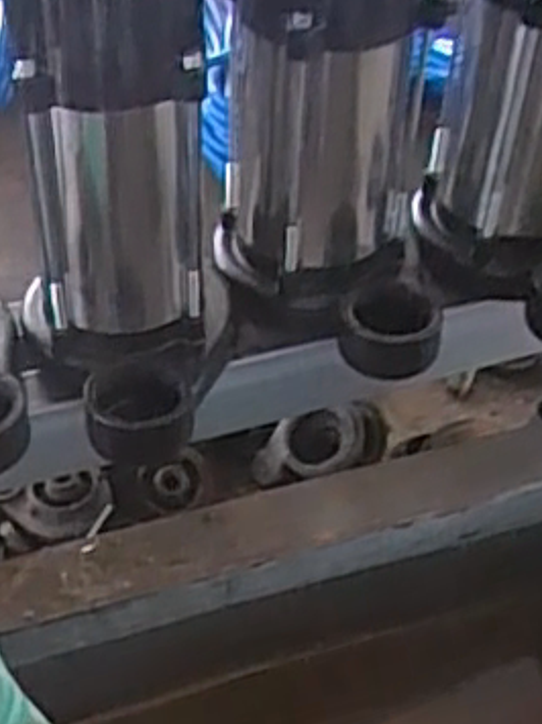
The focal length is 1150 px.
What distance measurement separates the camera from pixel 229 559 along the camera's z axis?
1.869 feet

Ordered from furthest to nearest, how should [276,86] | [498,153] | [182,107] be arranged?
1. [498,153]
2. [276,86]
3. [182,107]

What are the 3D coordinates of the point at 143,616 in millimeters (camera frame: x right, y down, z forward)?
(-63, 127, 564)

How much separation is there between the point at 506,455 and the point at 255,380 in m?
0.146

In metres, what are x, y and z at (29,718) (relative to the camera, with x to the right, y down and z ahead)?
(-0.095, 0.141, 0.441)

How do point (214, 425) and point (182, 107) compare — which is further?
point (214, 425)

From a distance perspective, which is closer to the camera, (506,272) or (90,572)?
(90,572)

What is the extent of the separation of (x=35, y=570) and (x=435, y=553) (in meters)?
0.217

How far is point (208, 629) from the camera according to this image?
591 millimetres

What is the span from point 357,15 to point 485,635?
375 mm

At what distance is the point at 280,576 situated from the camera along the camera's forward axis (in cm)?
58.5

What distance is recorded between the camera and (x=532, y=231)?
0.711 metres

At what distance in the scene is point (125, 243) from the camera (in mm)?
614

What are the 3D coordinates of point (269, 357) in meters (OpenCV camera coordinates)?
(-0.001, -0.002, 0.662)

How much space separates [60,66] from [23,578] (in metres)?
0.241

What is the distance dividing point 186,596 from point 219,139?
307mm

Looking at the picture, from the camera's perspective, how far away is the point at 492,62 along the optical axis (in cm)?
64.6

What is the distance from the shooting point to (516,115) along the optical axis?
648 mm

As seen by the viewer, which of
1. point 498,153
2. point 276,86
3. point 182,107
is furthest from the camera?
point 498,153

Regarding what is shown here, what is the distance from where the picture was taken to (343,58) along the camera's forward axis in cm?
58.2

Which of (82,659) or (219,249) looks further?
(219,249)

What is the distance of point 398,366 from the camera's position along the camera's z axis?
64.5 cm

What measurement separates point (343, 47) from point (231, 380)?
191 mm
